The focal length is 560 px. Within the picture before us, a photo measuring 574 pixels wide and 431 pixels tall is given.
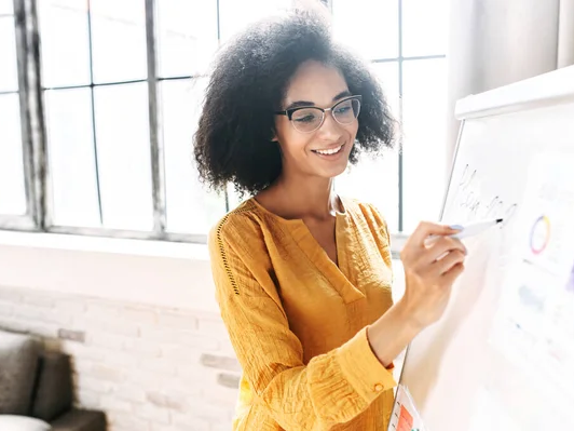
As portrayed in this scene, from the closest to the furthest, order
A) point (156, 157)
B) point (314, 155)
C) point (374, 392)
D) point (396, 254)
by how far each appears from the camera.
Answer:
point (374, 392) < point (314, 155) < point (396, 254) < point (156, 157)

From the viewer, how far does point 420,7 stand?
6.37ft

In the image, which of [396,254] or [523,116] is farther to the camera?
[396,254]

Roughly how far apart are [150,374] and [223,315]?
141 cm

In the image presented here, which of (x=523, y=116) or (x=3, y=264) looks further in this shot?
(x=3, y=264)

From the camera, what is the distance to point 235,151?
4.13 ft

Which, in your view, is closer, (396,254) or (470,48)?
(470,48)

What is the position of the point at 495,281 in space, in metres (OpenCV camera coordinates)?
(0.25, 0.08, 0.68)

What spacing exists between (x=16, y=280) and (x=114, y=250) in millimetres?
550

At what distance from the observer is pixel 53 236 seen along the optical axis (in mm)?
2688

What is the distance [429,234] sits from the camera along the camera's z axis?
0.73 meters

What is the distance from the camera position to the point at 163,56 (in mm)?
2468

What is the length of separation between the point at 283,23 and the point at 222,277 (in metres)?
0.57

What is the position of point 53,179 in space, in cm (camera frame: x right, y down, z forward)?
(-118, -18, 282)

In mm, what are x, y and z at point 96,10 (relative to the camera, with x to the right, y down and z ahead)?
(-893, -962, 2623)

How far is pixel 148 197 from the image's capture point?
8.57 feet

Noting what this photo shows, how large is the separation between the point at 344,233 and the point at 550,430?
2.51ft

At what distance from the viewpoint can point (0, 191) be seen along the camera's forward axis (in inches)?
118

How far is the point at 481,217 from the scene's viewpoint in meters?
0.78

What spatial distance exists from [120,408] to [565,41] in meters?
2.12

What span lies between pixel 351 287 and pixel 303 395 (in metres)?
0.29

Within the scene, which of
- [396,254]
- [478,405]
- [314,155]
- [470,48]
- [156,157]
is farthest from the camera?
[156,157]

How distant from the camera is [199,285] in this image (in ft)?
6.86
